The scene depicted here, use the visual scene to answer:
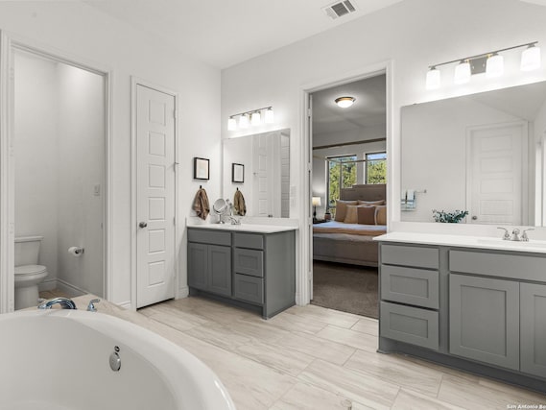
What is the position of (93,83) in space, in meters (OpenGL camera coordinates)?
(-1.87, 1.28, -3.20)

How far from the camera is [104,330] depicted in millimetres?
1430

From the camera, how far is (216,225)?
3.61m

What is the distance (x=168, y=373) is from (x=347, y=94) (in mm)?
4814

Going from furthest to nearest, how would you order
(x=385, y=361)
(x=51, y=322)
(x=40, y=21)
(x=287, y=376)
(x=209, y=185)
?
1. (x=209, y=185)
2. (x=40, y=21)
3. (x=385, y=361)
4. (x=51, y=322)
5. (x=287, y=376)

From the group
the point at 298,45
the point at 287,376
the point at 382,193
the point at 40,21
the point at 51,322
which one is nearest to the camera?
the point at 287,376

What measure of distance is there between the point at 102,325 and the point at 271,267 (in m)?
1.65

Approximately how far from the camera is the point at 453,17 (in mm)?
2331

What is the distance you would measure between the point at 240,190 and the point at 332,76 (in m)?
1.70

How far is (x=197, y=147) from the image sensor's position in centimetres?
369

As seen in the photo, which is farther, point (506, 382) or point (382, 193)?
point (382, 193)

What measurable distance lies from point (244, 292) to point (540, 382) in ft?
7.41

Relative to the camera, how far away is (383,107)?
216 inches

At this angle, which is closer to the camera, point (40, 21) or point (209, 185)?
point (40, 21)

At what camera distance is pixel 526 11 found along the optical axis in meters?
2.04

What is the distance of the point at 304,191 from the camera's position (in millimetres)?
3243

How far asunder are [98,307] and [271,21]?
2.84 metres

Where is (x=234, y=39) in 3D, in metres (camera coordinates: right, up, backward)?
(-0.41, 1.79, -3.26)

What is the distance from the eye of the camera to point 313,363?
81.4 inches

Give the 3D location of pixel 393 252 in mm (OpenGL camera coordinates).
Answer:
(870, -338, -2128)

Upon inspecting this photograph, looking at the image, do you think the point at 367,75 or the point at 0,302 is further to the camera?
the point at 367,75

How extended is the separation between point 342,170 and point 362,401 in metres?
6.32

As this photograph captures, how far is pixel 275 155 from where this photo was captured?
343cm
